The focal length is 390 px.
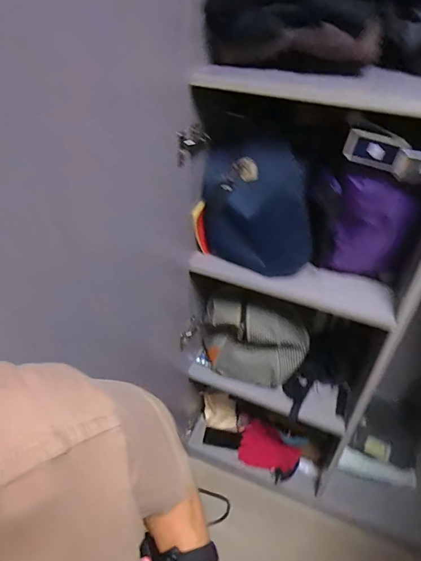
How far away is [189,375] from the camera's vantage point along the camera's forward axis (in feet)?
3.825

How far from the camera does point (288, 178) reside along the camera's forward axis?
781 millimetres

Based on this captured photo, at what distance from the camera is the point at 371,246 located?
83.0 cm

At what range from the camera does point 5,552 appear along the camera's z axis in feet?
0.559

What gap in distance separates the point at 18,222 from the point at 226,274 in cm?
47.4

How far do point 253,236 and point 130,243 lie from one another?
30.9cm

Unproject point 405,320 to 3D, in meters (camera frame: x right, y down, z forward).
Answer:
(0.389, 0.080, 0.771)

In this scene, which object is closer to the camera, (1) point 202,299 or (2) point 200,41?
(2) point 200,41

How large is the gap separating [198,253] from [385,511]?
3.699 ft

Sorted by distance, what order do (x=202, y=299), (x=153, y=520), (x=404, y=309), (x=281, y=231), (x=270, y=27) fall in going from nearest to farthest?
(x=153, y=520) → (x=270, y=27) → (x=404, y=309) → (x=281, y=231) → (x=202, y=299)

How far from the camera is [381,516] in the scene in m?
1.310

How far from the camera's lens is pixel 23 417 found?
0.193 metres

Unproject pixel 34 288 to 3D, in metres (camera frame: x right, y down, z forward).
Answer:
(-0.324, 0.014, 0.713)

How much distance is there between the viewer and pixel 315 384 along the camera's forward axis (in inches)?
44.03

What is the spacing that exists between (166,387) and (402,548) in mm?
931

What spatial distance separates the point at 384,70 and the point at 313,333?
0.678m

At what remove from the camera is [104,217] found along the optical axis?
0.617m

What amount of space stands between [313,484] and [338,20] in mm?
1293

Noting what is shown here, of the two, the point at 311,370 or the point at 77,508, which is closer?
the point at 77,508

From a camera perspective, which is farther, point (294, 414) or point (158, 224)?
point (294, 414)

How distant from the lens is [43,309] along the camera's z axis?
0.778 metres

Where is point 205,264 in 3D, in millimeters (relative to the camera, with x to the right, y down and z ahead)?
(-13, -36, 908)

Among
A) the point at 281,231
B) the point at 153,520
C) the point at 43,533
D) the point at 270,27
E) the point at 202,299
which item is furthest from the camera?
the point at 202,299
